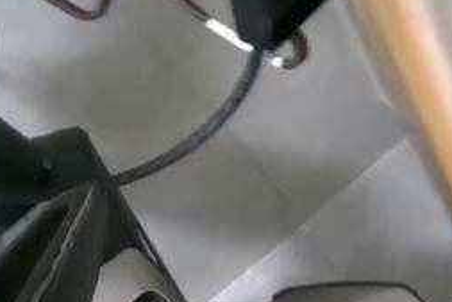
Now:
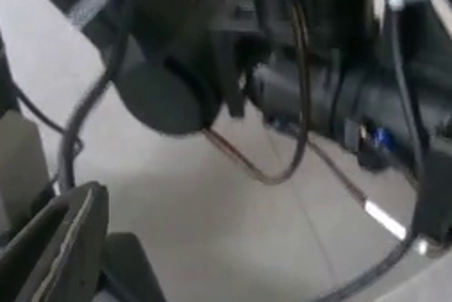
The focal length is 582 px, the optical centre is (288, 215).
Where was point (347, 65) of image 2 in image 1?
out of view
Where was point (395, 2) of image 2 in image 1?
out of view
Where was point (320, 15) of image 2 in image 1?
out of view
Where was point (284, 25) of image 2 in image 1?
out of view
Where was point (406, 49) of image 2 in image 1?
out of view
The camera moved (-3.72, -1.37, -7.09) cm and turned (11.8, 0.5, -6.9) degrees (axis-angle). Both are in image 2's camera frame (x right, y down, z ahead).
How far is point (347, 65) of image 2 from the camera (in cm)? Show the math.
Same point in image 1: out of view, so can't triangulate
Depth by eye ≈ 26.4 cm
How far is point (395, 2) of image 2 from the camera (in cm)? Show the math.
Same point in image 1: out of view, so can't triangulate
Depth by eye ≈ 23.0 cm
